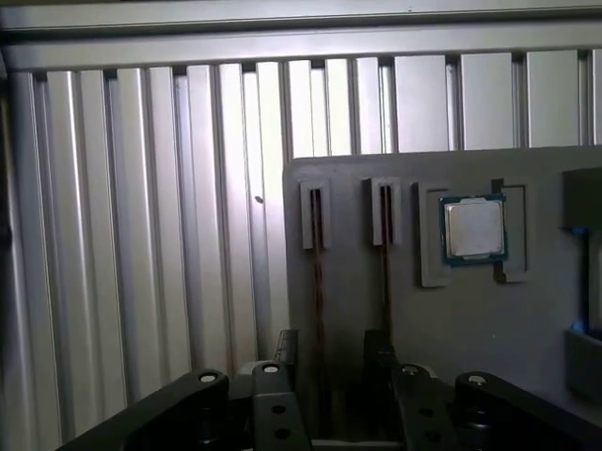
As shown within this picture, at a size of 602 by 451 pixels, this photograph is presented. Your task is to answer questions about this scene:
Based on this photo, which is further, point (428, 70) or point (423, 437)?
point (428, 70)

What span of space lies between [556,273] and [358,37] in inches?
7.08

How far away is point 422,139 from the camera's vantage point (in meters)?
0.217

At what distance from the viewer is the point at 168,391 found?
0.096 metres

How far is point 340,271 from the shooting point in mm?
212

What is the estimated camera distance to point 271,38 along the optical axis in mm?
213

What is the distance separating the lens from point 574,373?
0.693ft

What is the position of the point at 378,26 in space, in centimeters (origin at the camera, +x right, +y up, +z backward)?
(4.6, 12.0, -21.9)

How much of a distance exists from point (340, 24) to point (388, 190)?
0.107m

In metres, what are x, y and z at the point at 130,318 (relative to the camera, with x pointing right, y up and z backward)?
(-0.101, -0.052, -0.218)

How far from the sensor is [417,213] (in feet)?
0.678

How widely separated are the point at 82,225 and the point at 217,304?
3.60 inches

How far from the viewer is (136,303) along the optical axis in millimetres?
218

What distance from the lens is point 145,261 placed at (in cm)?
21.7

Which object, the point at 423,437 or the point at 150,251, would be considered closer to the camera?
the point at 423,437

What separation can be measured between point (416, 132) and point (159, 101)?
150mm

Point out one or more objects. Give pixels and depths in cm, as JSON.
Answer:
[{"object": "ram", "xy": [318, 272], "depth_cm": 21.0}, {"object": "square silver CPU", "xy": [472, 231], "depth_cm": 20.1}, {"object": "grey tray", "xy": [470, 329], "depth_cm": 21.6}]

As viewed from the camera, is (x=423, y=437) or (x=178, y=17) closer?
(x=423, y=437)
